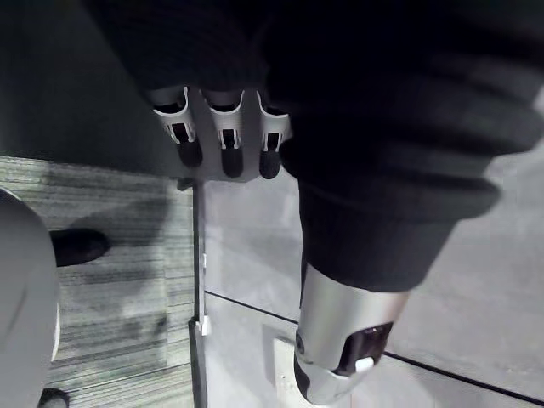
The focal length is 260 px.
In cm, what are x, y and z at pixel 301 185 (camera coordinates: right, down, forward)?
(0.8, -0.8, 8.4)

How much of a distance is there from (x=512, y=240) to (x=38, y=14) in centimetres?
31.2

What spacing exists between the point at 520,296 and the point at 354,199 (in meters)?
0.198

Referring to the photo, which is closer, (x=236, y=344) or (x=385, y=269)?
(x=385, y=269)

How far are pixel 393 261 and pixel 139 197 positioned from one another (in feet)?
2.075

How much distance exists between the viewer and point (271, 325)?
439 mm

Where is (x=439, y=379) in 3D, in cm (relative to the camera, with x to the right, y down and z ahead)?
(14.2, 14.8, 22.3)

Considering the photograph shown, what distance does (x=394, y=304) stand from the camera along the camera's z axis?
0.078m

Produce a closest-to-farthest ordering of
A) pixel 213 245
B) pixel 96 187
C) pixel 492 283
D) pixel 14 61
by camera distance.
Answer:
pixel 14 61, pixel 492 283, pixel 96 187, pixel 213 245

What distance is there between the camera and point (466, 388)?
8.07 inches

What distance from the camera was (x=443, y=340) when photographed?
21.9 cm

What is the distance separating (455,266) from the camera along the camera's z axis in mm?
210

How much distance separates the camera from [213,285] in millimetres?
662

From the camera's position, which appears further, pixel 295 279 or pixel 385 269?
pixel 295 279

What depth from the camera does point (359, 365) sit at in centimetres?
9.0

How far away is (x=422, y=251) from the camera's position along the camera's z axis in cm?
6.4

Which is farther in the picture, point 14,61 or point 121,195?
point 121,195

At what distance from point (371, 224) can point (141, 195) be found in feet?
2.068

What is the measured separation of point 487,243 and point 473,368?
0.333 ft

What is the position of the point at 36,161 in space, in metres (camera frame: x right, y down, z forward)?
(-0.464, -0.095, 0.489)

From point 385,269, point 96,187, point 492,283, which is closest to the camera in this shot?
point 385,269

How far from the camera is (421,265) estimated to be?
0.066m

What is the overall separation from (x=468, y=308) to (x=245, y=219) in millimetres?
386
